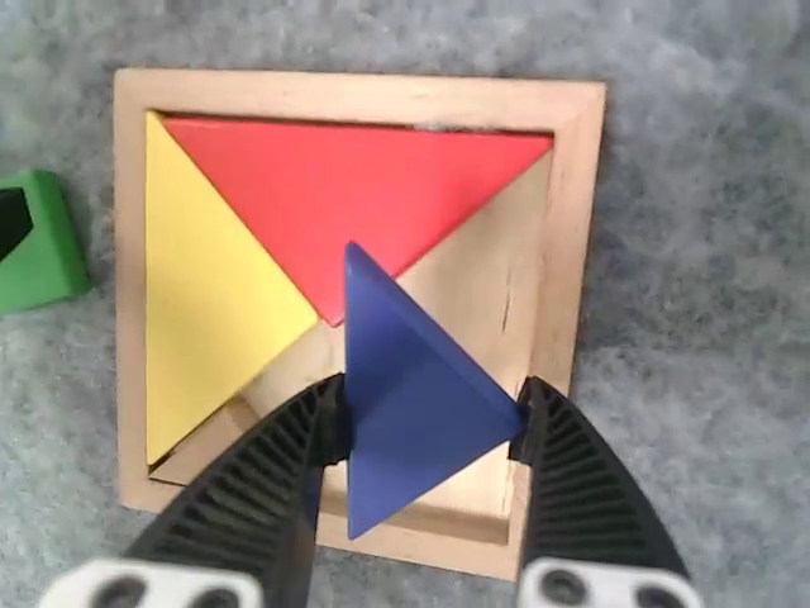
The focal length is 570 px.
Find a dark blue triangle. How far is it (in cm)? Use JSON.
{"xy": [428, 411], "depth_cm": 11.7}
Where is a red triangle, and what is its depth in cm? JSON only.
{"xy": [313, 189], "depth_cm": 14.6}
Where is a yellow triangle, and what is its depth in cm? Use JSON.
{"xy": [225, 309], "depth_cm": 15.7}
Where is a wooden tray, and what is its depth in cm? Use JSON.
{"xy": [513, 260], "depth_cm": 14.4}
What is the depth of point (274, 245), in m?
0.151
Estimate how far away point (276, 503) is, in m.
0.092
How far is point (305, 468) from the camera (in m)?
0.100
